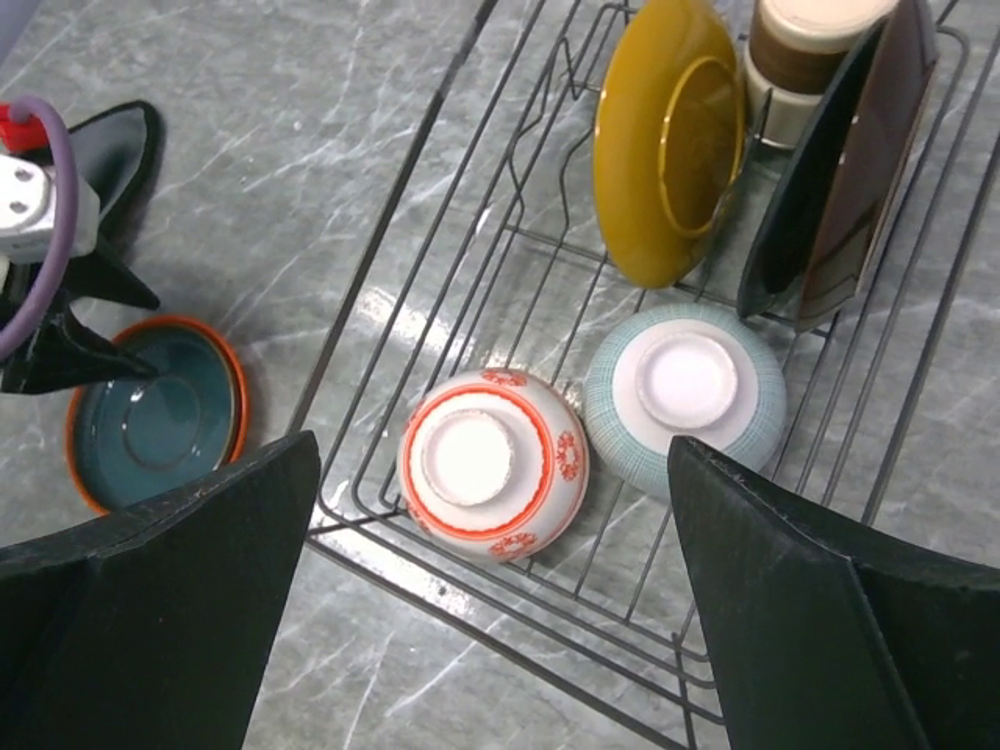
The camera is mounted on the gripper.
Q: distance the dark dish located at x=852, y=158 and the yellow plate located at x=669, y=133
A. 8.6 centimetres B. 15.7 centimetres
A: A.
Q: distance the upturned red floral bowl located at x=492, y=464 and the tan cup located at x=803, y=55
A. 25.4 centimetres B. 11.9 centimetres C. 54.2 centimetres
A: A.
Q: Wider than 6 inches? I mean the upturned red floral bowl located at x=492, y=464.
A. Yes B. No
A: B.
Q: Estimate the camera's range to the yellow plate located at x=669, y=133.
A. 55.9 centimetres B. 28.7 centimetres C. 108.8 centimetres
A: B.
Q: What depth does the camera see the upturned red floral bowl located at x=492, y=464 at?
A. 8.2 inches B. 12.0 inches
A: B.
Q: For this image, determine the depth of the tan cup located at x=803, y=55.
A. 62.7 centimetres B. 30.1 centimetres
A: B.
